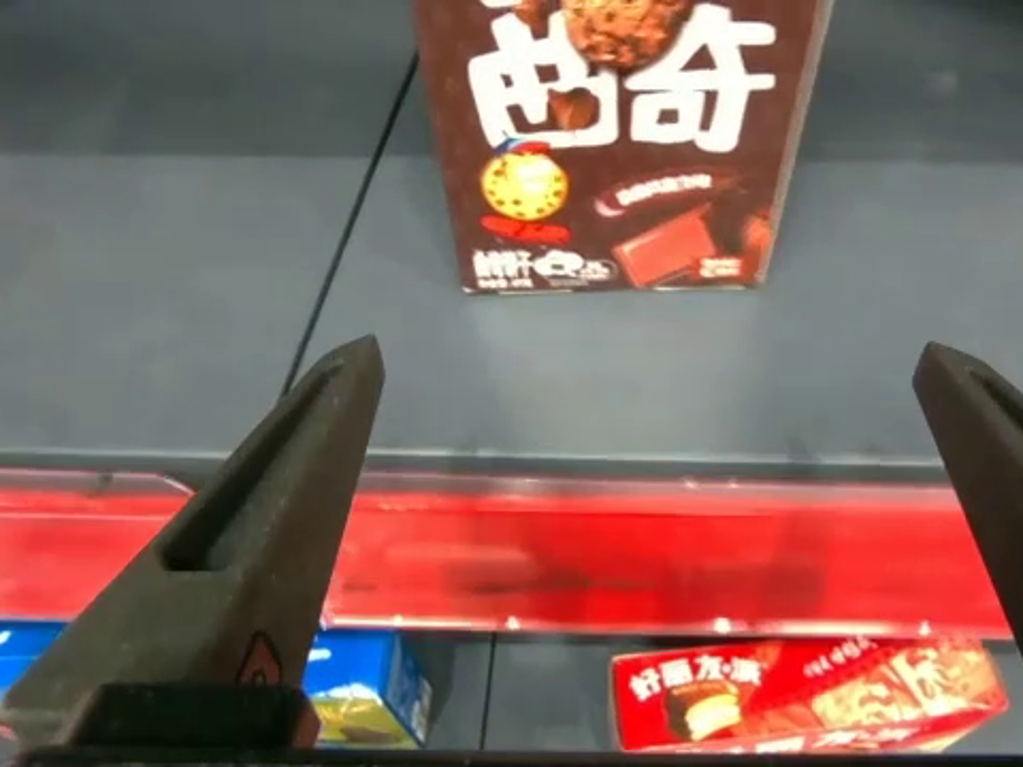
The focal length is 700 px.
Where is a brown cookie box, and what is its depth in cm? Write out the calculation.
Pixel: (646, 92)
Edges: (437, 145), (796, 145)
Span in the image = 796 − 437 = 359 px
Real span ≈ 8.8 cm
Depth = focal length × real span / span in the image = 700 × 8.8 / 359 = 17.2 cm
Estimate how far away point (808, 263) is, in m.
0.22
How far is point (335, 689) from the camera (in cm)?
41.6
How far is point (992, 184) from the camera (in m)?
0.24
